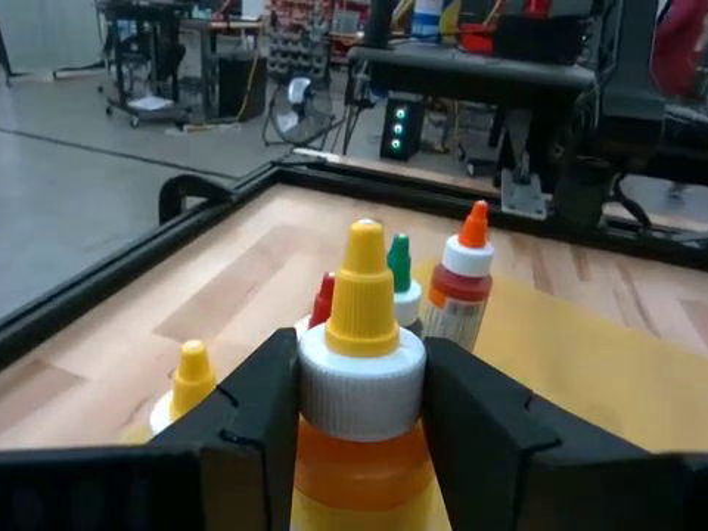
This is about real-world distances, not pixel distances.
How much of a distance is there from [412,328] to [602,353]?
0.13 m

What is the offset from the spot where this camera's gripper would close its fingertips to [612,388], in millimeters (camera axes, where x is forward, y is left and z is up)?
(175, -147, -51)

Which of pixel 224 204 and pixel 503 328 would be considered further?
pixel 224 204

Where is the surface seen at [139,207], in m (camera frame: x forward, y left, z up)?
(2.435, 1.128, 0.306)

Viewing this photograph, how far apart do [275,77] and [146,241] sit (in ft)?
13.14

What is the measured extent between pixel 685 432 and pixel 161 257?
1.259ft

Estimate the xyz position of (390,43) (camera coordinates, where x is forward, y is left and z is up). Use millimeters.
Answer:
(948, -70, 437)

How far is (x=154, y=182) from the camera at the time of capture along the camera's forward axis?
2773mm

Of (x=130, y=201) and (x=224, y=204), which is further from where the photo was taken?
(x=130, y=201)

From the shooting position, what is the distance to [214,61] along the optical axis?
3746 millimetres

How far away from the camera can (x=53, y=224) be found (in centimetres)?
215.7

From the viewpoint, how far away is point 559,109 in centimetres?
83.2

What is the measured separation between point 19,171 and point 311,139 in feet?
6.23

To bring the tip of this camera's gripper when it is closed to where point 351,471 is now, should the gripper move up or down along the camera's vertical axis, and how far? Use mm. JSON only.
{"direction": "down", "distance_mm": 19}

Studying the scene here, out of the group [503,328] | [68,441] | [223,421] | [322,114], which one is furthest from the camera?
[322,114]

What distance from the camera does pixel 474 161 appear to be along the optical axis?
11.464 feet

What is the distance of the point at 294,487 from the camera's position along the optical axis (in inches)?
3.77

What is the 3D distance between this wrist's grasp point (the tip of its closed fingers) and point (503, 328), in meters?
0.23

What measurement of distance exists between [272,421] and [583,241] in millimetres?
556

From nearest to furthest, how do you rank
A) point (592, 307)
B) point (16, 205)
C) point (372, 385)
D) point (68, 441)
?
point (372, 385), point (68, 441), point (592, 307), point (16, 205)

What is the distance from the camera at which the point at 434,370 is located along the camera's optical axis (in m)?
0.09

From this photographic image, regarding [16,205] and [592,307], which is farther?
[16,205]

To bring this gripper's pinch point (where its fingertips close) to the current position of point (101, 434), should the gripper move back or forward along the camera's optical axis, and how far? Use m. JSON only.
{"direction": "forward", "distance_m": 0.131}

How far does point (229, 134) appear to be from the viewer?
3.82 m

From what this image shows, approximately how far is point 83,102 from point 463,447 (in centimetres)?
515.1

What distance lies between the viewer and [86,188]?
2.59m

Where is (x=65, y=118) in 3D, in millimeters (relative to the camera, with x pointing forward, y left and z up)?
(3727, 2351, 1198)
